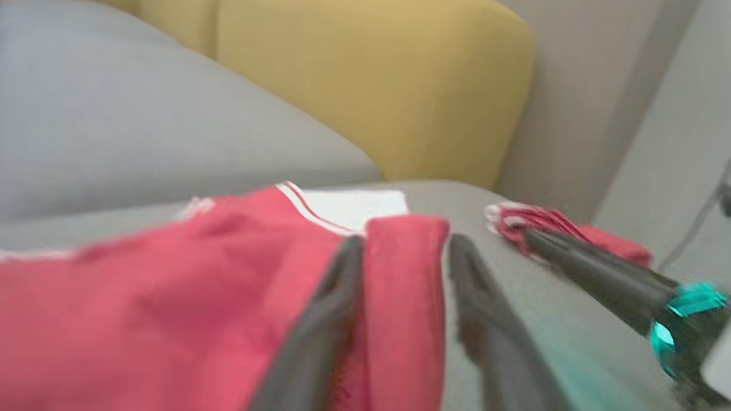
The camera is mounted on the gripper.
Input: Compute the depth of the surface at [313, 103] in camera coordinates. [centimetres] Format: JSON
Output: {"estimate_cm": 97.9}
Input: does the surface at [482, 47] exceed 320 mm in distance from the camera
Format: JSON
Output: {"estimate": true}
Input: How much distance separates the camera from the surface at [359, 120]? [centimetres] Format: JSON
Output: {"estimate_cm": 84.2}
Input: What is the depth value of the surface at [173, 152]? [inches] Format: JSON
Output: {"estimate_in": 22.9}
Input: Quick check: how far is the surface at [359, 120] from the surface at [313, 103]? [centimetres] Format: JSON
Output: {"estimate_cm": 19.5}
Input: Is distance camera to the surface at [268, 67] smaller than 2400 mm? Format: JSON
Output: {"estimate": true}
